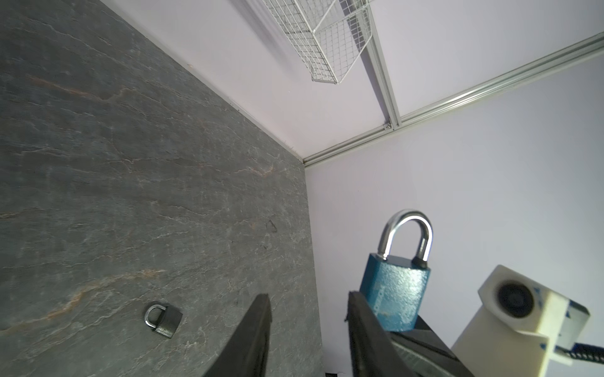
Left or right: which way does the black padlock near (168, 321) travel to reach the blue padlock near (395, 278) in this shot? Format: JSON -> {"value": "right"}
Hey, can you tell me whether the black padlock near (168, 321) is closer to the camera or farther from it than the blue padlock near (395, 278)? Format: JSON -> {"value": "farther"}
